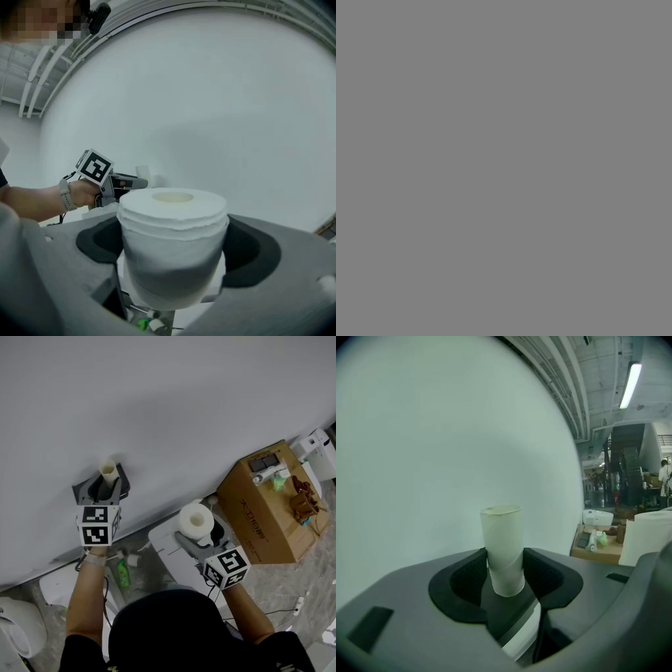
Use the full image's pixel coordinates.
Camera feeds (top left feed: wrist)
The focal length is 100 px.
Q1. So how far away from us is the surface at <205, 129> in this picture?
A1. Approximately 0.338 m.

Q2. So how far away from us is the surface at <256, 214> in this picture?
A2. Approximately 0.292 m.

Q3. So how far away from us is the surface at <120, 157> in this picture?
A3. Approximately 0.438 m.

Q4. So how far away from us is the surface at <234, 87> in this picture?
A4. Approximately 0.297 m.

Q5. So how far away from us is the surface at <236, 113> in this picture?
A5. Approximately 0.305 m.

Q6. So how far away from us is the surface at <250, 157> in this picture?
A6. Approximately 0.299 m.

